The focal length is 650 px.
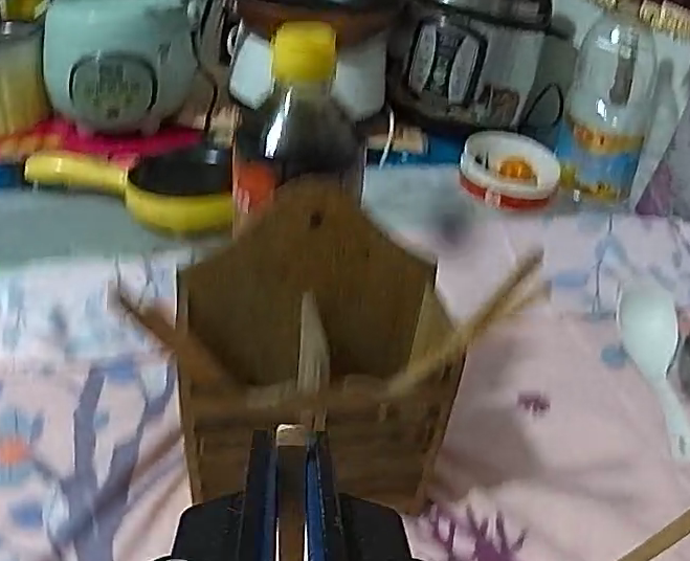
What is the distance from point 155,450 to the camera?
403 mm

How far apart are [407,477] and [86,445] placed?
0.700 feet

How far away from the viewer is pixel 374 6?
0.865m

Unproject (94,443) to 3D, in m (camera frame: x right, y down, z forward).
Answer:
(-0.167, 0.110, 0.402)

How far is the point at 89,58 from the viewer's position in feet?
2.435

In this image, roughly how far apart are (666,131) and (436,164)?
1.091ft

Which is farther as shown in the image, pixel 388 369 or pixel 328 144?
pixel 388 369

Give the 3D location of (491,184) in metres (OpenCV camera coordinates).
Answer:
(0.163, -0.105, 0.695)

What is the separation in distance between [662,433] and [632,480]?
0.065 meters

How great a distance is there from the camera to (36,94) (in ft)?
2.656

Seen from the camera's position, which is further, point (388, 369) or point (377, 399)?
point (388, 369)

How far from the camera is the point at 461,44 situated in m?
0.843

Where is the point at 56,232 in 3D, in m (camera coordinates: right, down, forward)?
(-0.311, -0.053, 0.647)

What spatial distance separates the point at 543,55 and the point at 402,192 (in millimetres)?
383

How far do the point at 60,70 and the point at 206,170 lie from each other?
0.922ft

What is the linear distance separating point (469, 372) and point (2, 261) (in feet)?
1.539

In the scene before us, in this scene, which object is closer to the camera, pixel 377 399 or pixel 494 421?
pixel 377 399

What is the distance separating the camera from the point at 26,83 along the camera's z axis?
2.585ft

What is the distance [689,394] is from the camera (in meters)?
0.503

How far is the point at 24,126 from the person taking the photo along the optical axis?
0.821 m

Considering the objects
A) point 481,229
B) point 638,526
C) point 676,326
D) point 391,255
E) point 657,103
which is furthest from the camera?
point 657,103

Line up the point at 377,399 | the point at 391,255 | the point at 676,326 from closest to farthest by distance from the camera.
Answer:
the point at 377,399 → the point at 391,255 → the point at 676,326

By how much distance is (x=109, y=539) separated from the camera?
0.343 meters
